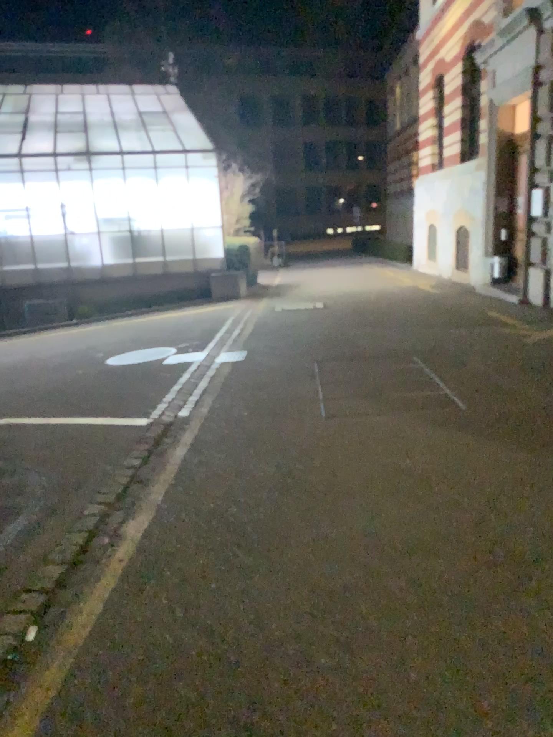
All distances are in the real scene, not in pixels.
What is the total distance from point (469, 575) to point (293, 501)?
1.15m

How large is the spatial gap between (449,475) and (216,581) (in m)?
1.64

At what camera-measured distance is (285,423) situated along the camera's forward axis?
193 inches

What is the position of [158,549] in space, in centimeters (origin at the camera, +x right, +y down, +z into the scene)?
(-59, 95, 304)

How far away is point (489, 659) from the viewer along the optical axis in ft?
6.84

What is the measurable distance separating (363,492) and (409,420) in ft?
4.33

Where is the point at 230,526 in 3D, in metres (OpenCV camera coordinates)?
(-0.24, 0.88, 3.22)

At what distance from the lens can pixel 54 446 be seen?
4633 mm

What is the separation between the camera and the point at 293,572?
2.72 meters

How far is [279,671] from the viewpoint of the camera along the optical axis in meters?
2.12

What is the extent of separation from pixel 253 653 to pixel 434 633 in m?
0.67

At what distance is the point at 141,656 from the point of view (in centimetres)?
226

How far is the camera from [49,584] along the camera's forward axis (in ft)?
9.14

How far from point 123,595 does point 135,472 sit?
152 cm

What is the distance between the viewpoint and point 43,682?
7.04 feet

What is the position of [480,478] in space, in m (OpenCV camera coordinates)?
(1.20, 0.69, 3.56)

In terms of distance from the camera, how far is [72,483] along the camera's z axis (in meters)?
3.94
